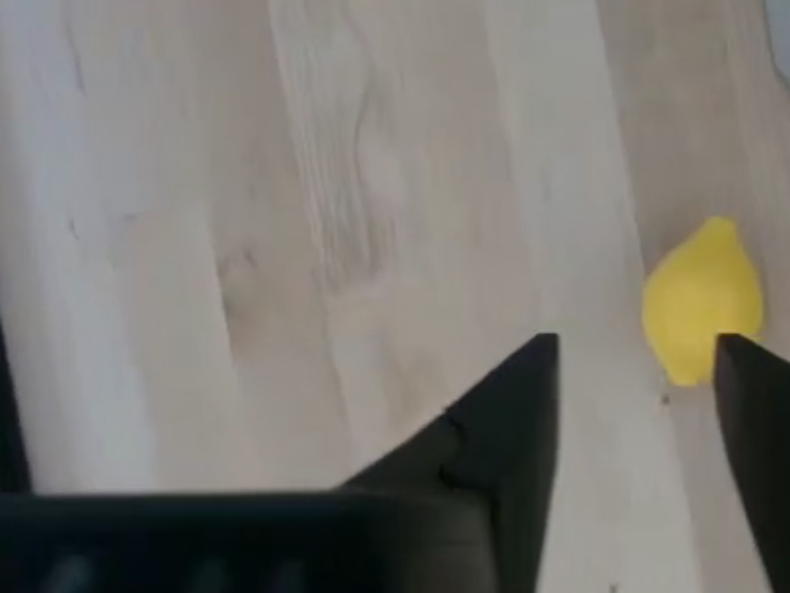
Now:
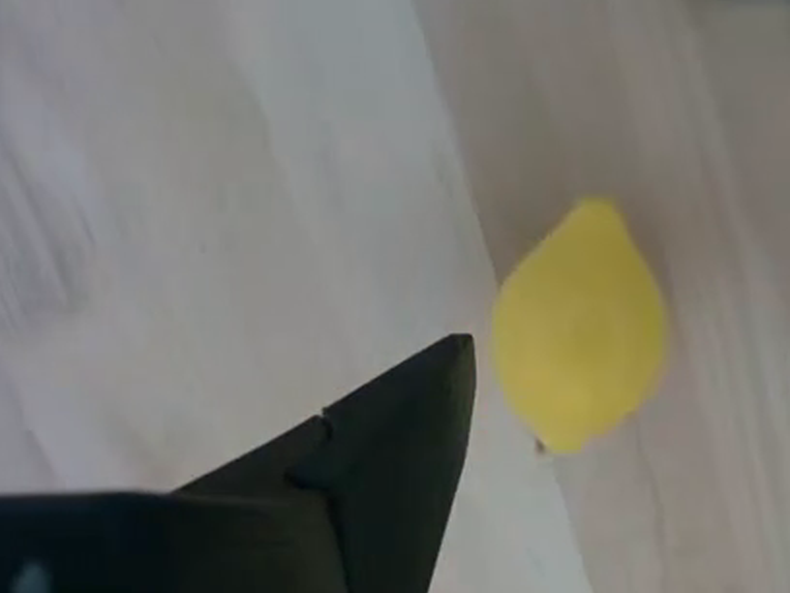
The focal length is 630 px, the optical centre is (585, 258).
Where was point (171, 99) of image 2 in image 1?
[459, 148]
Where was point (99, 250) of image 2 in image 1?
[398, 238]
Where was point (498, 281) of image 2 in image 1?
[647, 274]
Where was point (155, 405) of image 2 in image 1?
[412, 345]
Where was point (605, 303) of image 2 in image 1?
[725, 284]
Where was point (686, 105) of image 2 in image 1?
[785, 170]
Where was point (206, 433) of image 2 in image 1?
[440, 368]
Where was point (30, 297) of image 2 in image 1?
[352, 265]
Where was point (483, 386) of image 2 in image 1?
[630, 354]
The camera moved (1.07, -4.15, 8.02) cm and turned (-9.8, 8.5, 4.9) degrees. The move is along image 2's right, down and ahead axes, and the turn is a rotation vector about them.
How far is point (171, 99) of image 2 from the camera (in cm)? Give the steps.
In image 1: (459, 148)
Lens distortion: small
With the camera's turn undone = (459, 148) rotated by (9.8, -8.5, -4.9) degrees = (335, 41)
Parallax in x = 335 - 171 = 164 px
Pixels from centre = 335 - 585 = -250 px
Depth = (focal length · move right - pixels from centre · move ahead) / parallax = (630 · 1.07 - (-250) · 8.02) / 164 = (674.1 - (-2005)) / 164 = 2679.1 / 164 = 16.3 cm
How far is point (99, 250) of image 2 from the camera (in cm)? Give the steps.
In image 1: (398, 238)
Lens distortion: small
With the camera's turn undone = (398, 238) rotated by (9.8, -8.5, -4.9) degrees = (280, 146)
Parallax in x = 280 - 99 = 181 px
Pixels from centre = 280 - 585 = -305 px
Depth = (focal length · move right - pixels from centre · move ahead) / parallax = (630 · 1.07 - (-305) · 8.02) / 181 = (674.1 - (-2446.1)) / 181 = 3120.2 / 181 = 17.2 cm
